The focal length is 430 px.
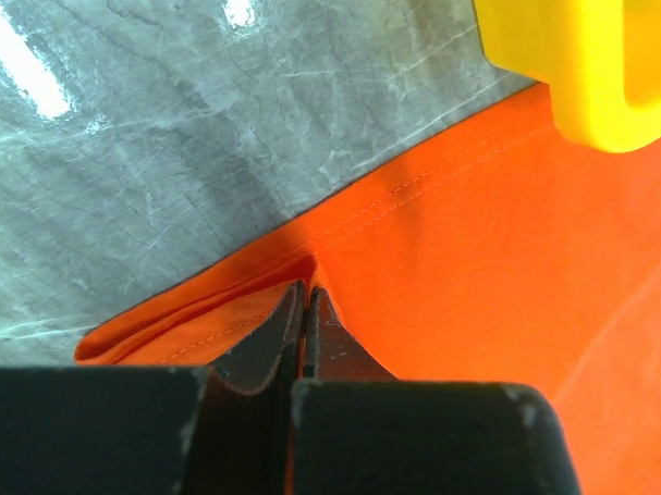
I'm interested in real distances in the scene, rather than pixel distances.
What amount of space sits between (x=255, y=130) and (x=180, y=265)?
0.056 metres

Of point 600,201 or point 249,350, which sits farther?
point 600,201

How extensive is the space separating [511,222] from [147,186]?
154 millimetres

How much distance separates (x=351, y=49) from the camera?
137mm

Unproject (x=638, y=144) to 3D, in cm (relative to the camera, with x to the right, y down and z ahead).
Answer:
(7.9, -2.7, 10.9)

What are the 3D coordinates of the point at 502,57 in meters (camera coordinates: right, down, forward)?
(0.057, -0.063, 0.140)

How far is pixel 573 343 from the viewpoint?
257mm

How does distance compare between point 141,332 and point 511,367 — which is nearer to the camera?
point 141,332

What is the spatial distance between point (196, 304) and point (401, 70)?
0.368 ft

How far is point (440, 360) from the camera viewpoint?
0.224m

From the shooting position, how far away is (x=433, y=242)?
18.6 centimetres

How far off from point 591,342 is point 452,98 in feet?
0.641

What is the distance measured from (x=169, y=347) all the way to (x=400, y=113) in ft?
0.401

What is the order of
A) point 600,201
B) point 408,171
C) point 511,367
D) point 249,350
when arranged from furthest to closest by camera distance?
point 511,367, point 600,201, point 408,171, point 249,350

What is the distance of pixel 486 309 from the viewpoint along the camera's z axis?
8.57 inches

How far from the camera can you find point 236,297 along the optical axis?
0.166 meters

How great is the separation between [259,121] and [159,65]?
3.3cm

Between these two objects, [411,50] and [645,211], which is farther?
[645,211]

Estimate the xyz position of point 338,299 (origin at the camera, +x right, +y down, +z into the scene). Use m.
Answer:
(0.003, 0.022, 0.184)

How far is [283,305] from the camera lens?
122 mm

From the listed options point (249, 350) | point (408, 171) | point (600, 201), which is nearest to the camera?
point (249, 350)

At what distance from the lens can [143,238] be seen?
14.5 centimetres

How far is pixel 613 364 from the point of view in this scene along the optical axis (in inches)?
11.19
